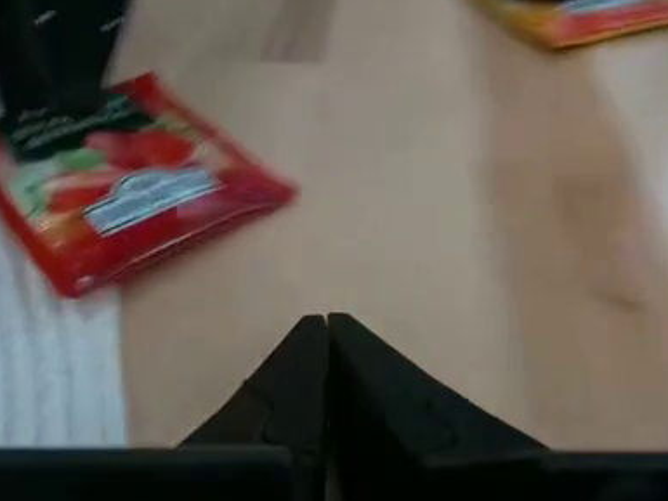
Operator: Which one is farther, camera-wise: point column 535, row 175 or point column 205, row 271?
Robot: Point column 535, row 175.
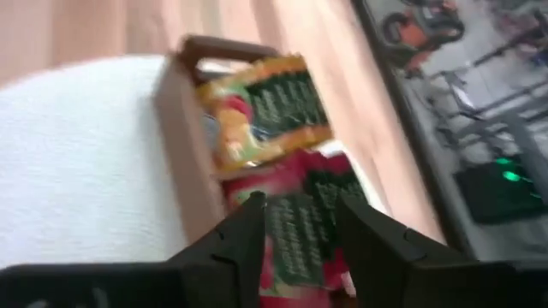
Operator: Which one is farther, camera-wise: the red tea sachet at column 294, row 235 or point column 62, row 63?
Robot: Point column 62, row 63.
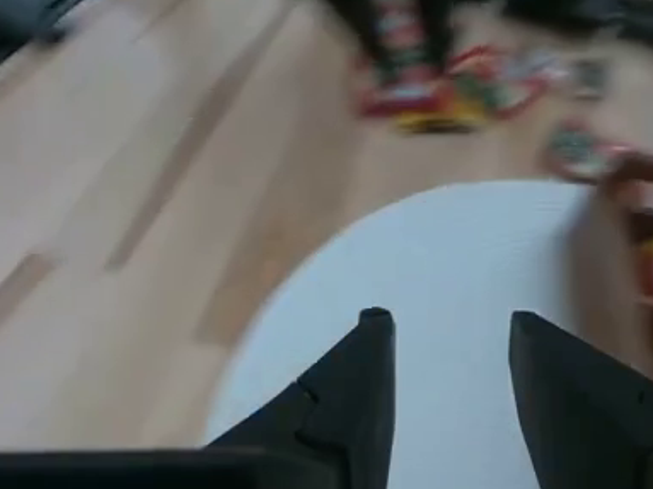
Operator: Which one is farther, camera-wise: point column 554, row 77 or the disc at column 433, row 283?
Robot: Point column 554, row 77.
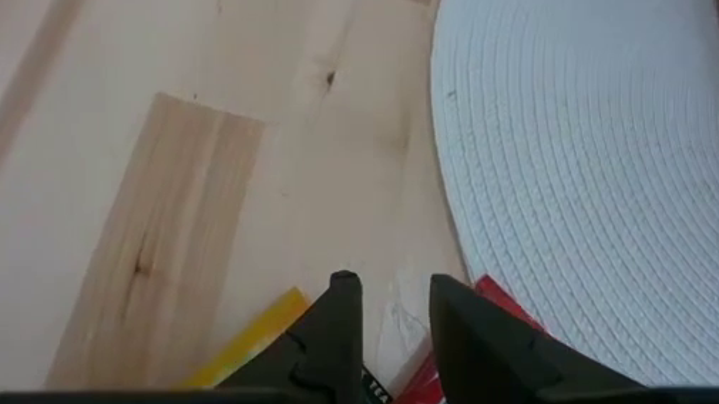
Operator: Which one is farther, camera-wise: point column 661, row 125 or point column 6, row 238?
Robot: Point column 661, row 125.
